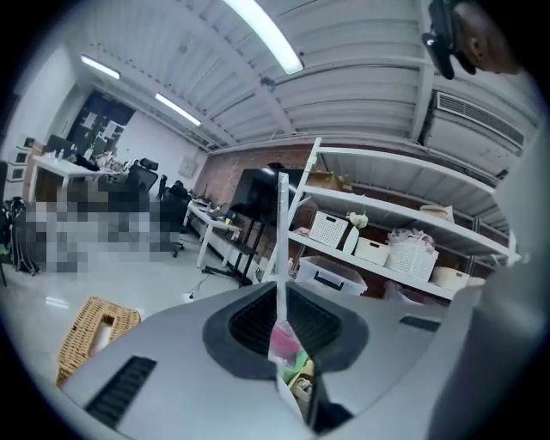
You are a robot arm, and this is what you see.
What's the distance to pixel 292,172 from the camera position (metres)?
Roughly 1.41m.
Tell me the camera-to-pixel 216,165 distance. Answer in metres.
Approximately 3.47m.
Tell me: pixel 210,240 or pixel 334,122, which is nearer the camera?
Going with pixel 334,122.
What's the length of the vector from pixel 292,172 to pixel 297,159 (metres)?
Just about 0.82m.
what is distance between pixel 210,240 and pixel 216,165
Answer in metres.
Straight line: 2.25m.
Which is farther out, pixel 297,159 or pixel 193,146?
That would be pixel 193,146.
